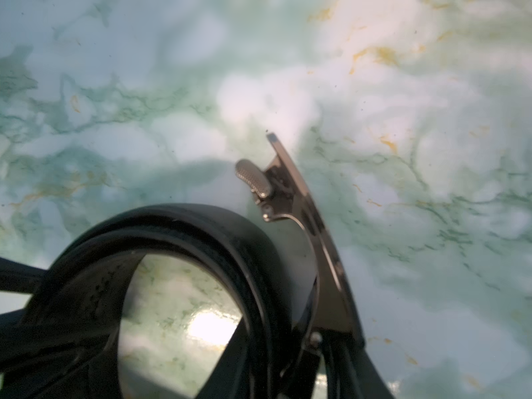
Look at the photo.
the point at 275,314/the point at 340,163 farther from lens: point at 340,163
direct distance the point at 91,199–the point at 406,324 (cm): 18.4
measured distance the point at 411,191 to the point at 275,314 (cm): 7.9
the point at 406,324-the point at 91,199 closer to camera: point at 406,324
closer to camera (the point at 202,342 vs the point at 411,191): point at 411,191
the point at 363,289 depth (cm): 10.2
